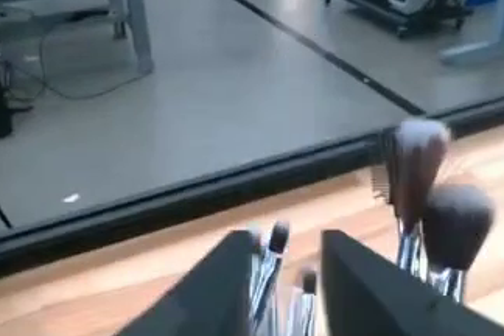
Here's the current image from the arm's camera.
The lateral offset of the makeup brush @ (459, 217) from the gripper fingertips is 5.7 cm to the right.
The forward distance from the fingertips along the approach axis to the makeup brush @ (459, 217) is 4.6 cm.
